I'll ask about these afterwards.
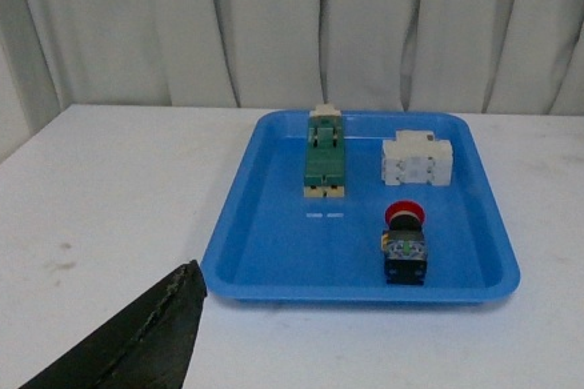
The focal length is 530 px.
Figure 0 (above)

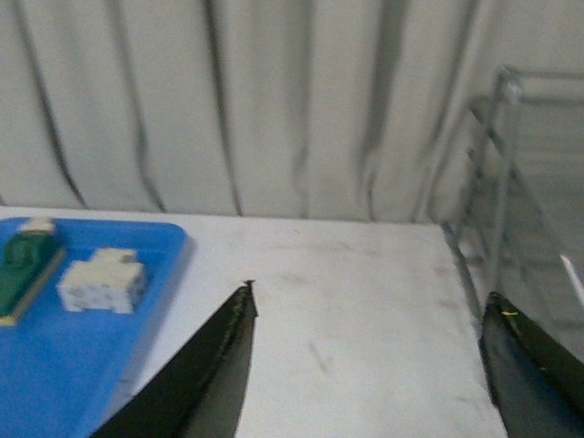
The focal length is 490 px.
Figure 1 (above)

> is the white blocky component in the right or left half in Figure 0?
Right.
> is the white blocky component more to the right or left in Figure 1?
Left.
